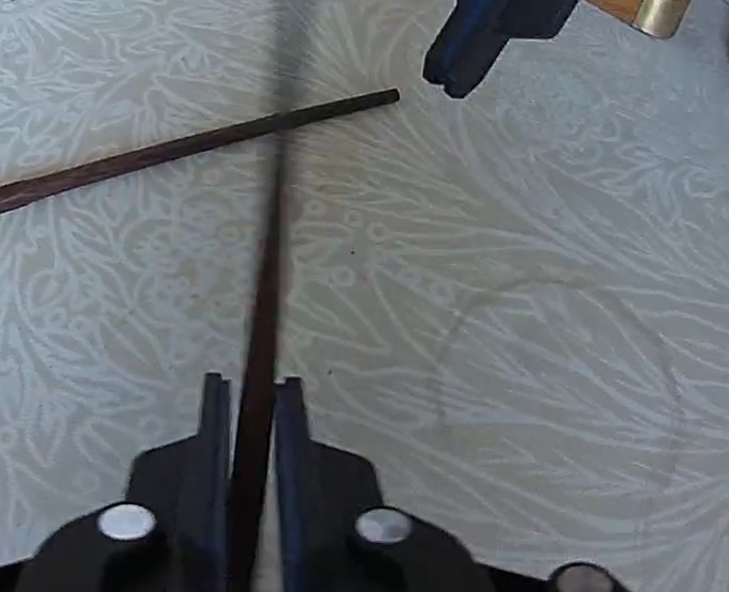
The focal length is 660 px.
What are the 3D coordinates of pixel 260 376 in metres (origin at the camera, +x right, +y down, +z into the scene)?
(-0.026, 0.021, 0.164)

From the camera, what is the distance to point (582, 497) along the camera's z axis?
0.162 m

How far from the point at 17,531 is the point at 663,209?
0.227 metres

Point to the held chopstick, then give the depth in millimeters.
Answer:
(270, 206), 194 millimeters

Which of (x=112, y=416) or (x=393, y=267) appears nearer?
(x=112, y=416)

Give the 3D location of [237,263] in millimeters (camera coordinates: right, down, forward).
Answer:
(-35, -9, 182)

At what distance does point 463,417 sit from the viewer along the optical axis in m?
0.169

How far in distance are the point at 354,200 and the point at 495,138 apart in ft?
0.203

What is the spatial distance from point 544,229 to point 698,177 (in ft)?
0.277

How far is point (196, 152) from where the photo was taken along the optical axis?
0.199 meters

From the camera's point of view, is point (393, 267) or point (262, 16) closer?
point (393, 267)

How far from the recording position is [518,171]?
21.9 centimetres

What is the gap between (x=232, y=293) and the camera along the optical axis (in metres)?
0.177

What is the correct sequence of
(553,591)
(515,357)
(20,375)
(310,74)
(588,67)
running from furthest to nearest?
(588,67) > (310,74) > (515,357) > (20,375) > (553,591)

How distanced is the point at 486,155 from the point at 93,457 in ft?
0.515

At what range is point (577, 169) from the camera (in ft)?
0.737

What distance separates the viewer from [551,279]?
197 millimetres

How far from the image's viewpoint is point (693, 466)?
0.561 ft
